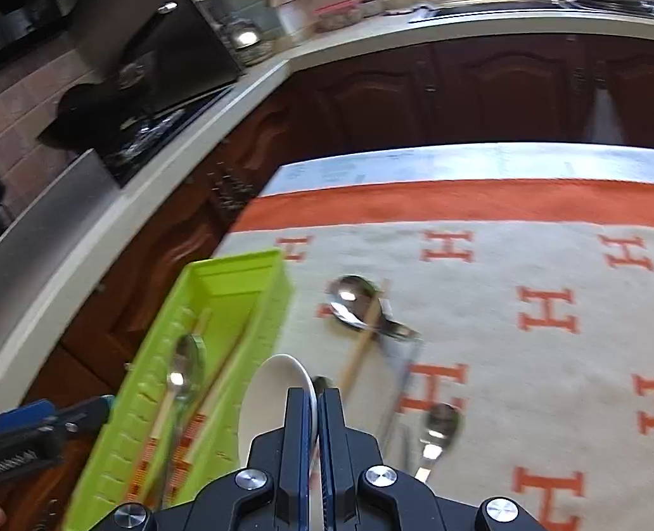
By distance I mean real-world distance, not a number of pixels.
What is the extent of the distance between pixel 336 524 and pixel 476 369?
218 millimetres

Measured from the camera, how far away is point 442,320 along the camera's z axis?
29.7cm

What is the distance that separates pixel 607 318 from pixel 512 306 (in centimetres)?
8.1

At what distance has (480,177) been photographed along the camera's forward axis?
424 millimetres

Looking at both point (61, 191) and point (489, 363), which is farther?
point (61, 191)

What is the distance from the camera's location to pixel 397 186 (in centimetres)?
45.7

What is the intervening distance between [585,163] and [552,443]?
13.80 inches

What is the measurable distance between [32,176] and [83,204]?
1.817 feet

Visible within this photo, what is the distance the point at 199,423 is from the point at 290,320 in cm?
12.4

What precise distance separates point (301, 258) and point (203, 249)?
298 mm

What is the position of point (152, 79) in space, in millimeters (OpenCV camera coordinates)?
(-358, -402, 694)

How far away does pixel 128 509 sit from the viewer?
60mm

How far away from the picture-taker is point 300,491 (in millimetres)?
76

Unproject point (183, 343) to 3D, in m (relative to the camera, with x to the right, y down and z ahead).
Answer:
(-0.134, 0.071, 0.340)

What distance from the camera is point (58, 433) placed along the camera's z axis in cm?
15.7

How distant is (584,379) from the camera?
21.8 centimetres

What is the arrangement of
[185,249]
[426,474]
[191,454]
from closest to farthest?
[426,474] < [191,454] < [185,249]

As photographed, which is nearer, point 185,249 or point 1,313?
point 1,313

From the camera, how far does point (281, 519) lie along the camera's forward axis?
6.7cm

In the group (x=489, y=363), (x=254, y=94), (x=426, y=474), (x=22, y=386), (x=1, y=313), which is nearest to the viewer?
(x=426, y=474)

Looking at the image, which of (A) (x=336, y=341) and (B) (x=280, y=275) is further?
(B) (x=280, y=275)

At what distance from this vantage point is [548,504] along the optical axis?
170 millimetres

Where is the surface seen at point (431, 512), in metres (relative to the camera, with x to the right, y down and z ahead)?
(0.022, 0.048, 0.064)
